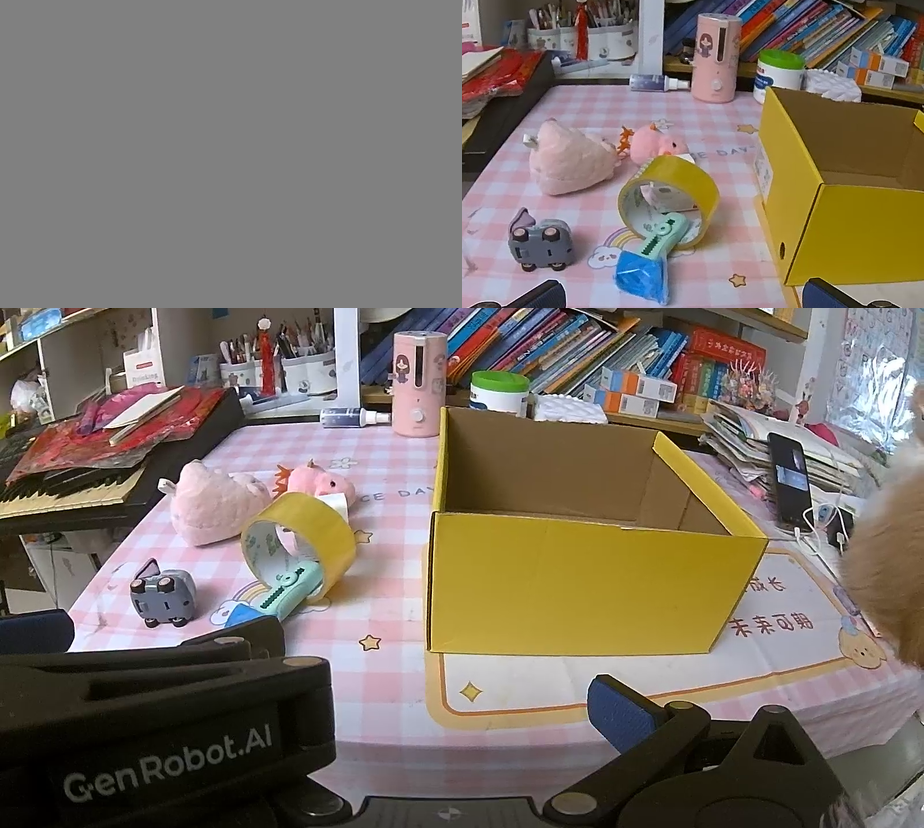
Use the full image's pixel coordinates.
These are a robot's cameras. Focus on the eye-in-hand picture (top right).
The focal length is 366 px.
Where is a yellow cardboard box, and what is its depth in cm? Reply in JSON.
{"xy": [870, 219], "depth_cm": 27.7}
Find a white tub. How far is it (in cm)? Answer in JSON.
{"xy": [779, 70], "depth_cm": 62.8}
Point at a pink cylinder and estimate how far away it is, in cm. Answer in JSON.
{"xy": [716, 58], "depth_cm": 61.8}
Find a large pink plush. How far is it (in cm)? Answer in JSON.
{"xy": [567, 160], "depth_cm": 37.9}
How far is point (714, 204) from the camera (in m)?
0.345
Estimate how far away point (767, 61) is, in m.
0.637
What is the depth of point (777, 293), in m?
0.319
